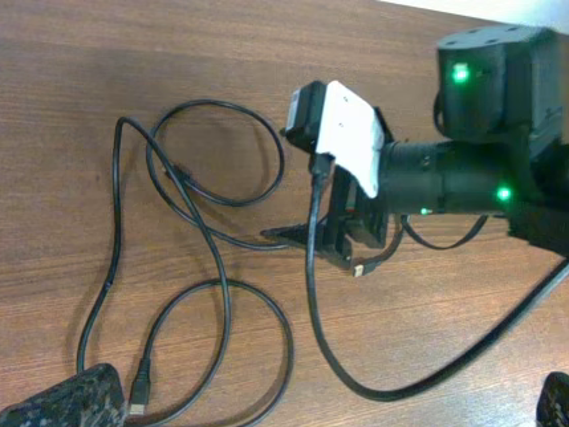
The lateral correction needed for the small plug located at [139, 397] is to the left.
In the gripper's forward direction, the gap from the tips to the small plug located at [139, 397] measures 8 in.
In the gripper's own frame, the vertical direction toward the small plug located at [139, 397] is down.
